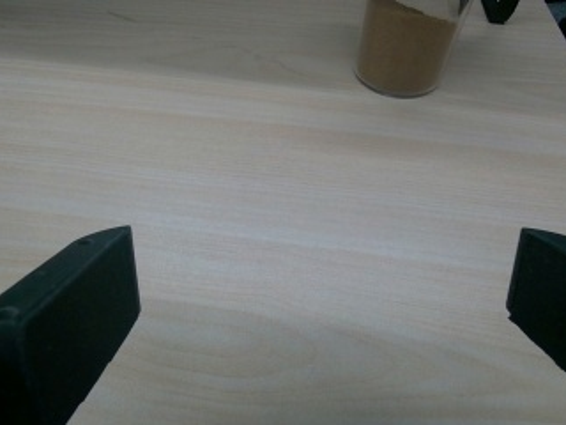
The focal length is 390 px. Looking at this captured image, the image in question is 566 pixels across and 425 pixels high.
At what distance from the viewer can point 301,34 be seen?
29.5 cm

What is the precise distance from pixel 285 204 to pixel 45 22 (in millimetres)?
261

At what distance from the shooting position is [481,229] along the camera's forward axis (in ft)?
0.62

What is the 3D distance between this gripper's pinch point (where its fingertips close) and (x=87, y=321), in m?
0.06

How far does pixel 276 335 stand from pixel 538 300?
0.323 ft

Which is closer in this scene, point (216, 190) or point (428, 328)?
point (428, 328)

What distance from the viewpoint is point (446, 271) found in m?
0.17

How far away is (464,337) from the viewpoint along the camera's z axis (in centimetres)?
15.7

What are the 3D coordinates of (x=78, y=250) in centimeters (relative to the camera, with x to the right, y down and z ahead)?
(-4.1, 0.8, 7.6)

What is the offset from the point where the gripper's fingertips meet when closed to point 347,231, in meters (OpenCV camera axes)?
(0.022, 0.000, 0.075)

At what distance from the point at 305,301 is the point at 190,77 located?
17.7 centimetres

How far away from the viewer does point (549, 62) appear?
10.90 inches

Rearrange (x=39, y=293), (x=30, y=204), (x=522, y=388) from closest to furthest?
1. (x=39, y=293)
2. (x=522, y=388)
3. (x=30, y=204)

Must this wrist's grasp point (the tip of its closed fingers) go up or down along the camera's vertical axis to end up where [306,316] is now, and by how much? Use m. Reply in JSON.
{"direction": "down", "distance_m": 0.035}

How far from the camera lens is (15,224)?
18.7cm

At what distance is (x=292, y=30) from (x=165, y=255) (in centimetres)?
21.0

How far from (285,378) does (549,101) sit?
0.24 meters

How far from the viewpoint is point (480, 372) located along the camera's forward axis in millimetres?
148

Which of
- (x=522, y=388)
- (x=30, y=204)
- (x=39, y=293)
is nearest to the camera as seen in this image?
(x=39, y=293)

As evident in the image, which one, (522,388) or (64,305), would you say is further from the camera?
(522,388)

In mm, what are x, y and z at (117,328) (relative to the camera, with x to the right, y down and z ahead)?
(-35, 24, 81)

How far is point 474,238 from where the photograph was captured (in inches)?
7.31

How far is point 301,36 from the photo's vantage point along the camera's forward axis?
29.3 cm

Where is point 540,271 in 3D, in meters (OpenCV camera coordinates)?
(0.056, 0.013, 0.083)

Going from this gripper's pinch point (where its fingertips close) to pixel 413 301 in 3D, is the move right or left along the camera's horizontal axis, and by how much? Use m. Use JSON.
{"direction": "right", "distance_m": 0.047}

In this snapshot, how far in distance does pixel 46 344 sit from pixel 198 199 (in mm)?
141

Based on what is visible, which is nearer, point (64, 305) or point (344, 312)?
point (64, 305)
